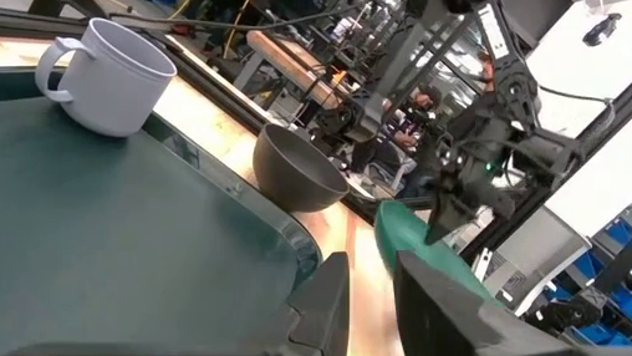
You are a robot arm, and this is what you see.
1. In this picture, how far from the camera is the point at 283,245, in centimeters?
49.0 cm
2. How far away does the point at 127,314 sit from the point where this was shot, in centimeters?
27.4 cm
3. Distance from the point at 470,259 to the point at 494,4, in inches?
18.6 in
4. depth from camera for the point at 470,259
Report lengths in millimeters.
798 mm
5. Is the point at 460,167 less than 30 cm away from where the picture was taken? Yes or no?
No
